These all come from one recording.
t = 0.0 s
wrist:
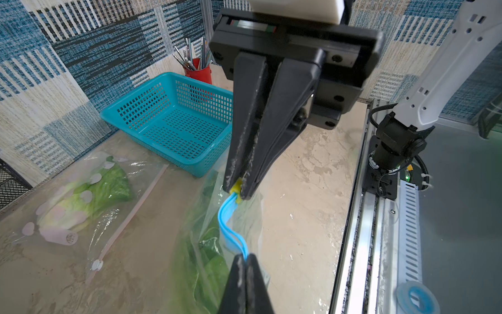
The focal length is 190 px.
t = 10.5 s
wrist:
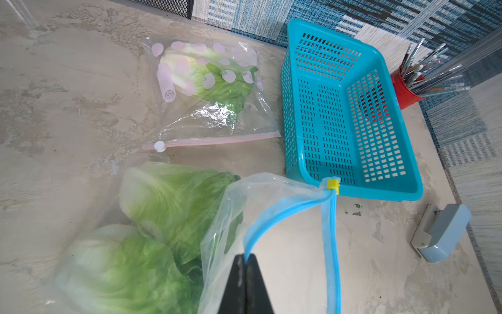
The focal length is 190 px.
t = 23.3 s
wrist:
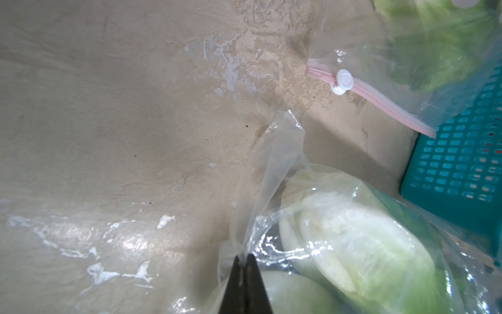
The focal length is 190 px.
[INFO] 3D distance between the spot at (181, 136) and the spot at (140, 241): 7cm
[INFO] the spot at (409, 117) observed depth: 20cm
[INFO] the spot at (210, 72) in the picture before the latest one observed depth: 32cm
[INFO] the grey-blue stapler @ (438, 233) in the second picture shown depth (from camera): 41cm
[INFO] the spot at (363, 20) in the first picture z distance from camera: 56cm
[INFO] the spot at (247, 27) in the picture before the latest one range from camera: 50cm
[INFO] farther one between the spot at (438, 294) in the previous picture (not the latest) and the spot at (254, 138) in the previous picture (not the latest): the spot at (438, 294) in the previous picture (not the latest)
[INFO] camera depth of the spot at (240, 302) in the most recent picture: 7cm
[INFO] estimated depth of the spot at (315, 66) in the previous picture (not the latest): 49cm
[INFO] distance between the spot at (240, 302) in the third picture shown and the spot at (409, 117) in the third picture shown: 23cm
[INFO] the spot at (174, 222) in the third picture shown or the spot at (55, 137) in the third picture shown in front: the spot at (55, 137) in the third picture shown
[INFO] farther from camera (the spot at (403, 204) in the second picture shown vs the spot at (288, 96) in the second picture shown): the spot at (403, 204) in the second picture shown
